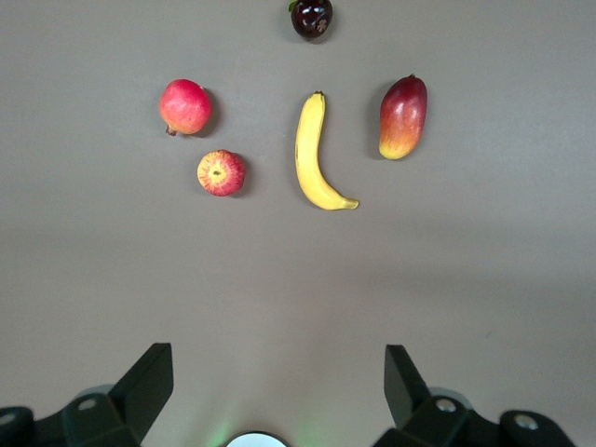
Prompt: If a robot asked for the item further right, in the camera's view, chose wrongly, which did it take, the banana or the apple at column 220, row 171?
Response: The apple

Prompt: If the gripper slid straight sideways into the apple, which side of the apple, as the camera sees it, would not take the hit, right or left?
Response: Left

